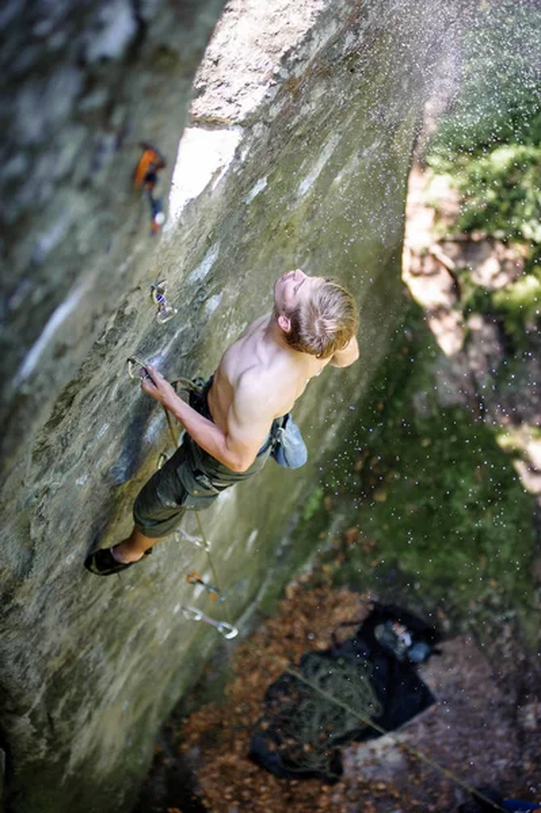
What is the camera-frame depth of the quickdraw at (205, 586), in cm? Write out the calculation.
Edges: (187, 574), (224, 599)
Actual size parallel to the image plane ≈ 26.2 cm
Apparent size = √((224 − 187)² + (599 − 574)²) = 45 px
Focal length ≈ 840 px
Depth = focal length × actual size ÷ apparent size = 840 × 26.2 ÷ 45 = 489.1 cm
